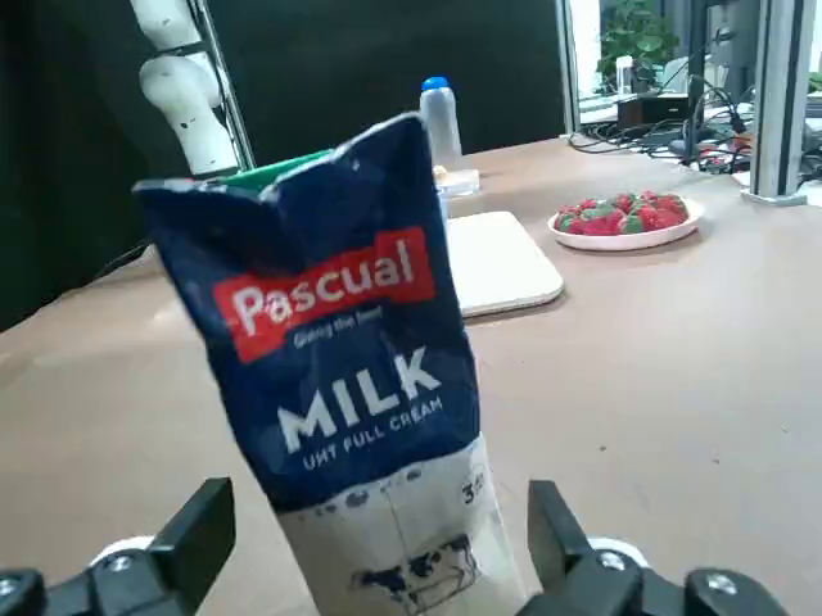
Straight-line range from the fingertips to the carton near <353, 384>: 4 centimeters.
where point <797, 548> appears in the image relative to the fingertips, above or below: Below.
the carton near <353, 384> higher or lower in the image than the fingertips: Higher.
